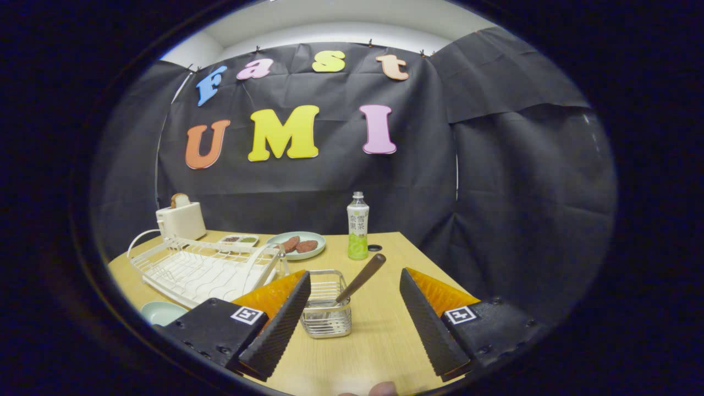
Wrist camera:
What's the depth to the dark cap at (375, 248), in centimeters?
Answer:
It's roughly 57.6 cm from the lens.
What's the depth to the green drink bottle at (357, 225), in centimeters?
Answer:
It's roughly 47.1 cm from the lens.
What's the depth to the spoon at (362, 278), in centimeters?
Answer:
It's roughly 16.1 cm from the lens.
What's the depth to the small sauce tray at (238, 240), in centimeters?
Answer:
It's roughly 55.4 cm from the lens.
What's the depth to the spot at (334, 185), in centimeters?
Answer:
It's roughly 82.1 cm from the lens.
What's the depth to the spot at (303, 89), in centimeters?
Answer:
It's roughly 72.5 cm from the lens.
